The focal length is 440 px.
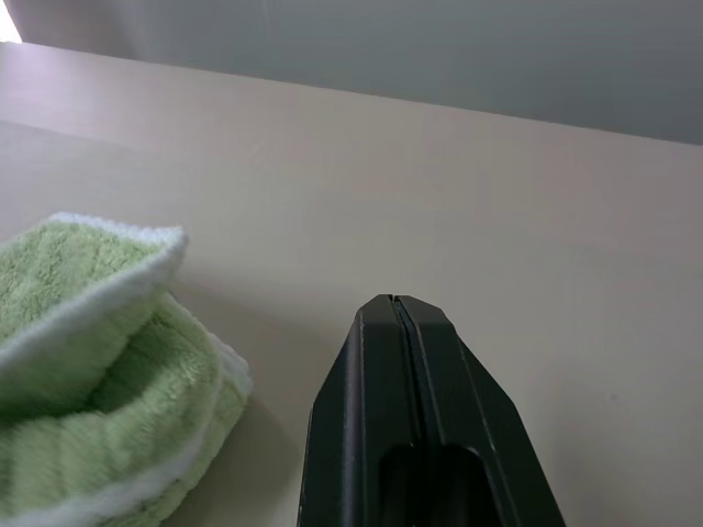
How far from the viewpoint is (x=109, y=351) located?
0.406ft

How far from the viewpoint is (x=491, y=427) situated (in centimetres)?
6.0

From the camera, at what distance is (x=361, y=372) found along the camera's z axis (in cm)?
6.5

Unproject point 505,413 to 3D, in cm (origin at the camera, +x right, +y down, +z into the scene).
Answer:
(2.3, 2.2, 6.3)

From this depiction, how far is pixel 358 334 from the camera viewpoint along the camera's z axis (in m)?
0.07

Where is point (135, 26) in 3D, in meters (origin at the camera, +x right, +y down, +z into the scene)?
(-0.432, -0.487, 0.879)

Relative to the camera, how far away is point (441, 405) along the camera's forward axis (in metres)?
0.06

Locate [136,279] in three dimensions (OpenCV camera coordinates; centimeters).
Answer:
(-5.5, 0.4, 11.4)

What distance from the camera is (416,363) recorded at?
6.7 cm

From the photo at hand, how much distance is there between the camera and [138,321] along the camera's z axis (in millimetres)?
122

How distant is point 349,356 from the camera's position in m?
0.07

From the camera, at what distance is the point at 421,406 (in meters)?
0.06
